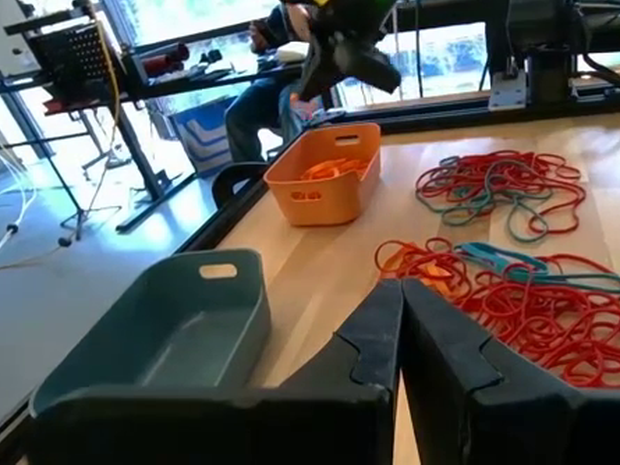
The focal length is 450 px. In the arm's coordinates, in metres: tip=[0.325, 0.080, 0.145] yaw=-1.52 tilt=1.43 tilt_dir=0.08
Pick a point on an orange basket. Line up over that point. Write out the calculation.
Orange basket: at (326, 201)
Where the gripper would land: below the picture
Offset right in the picture ≈ -0.072 m
Offset up in the picture ≈ 0.326 m
Picture right, in the arm's axes = (cos(yaw), sin(yaw)) = (cos(-1.52), sin(-1.52)) = (0.051, -0.999)
Picture up, in the arm's axes = (-sin(yaw), cos(yaw)) = (0.999, 0.051)
Move = offset right * picture right + offset up * picture up = -0.072 * (0.051, -0.999) + 0.326 * (0.999, 0.051) = (0.322, 0.089) m
Target = tip + move = (0.325, 0.080) + (0.322, 0.089) = (0.647, 0.169) m
Distance to move = sqrt(0.322^2 + 0.089^2) = 0.334 m
Lined up to begin with (within 0.02 m)? 0.334 >= 0.02, so no
